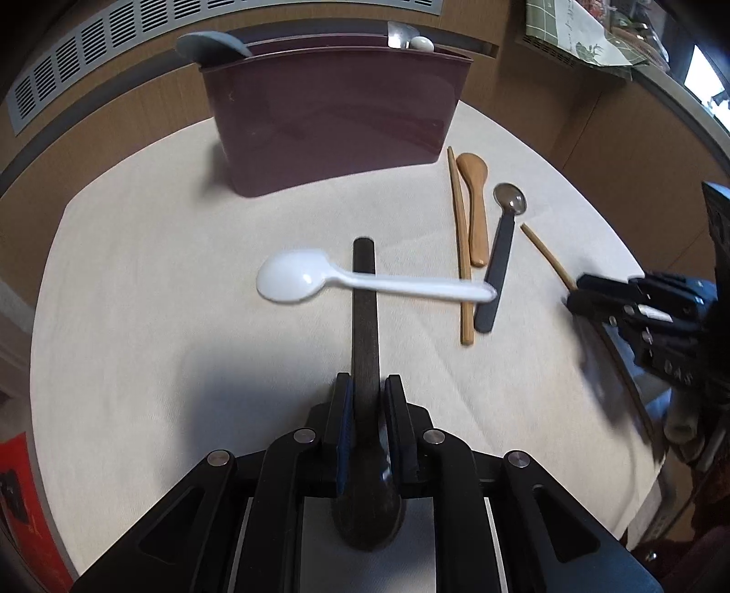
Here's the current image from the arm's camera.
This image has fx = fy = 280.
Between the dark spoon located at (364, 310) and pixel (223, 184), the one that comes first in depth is the dark spoon located at (364, 310).
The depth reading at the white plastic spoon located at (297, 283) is 14 centimetres.
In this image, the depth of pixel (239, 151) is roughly 15 centimetres.
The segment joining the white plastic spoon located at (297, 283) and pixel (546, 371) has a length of 15 centimetres.
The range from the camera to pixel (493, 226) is 19 centimetres.
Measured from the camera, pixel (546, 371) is 14 centimetres away.
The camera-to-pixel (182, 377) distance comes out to 12 centimetres.
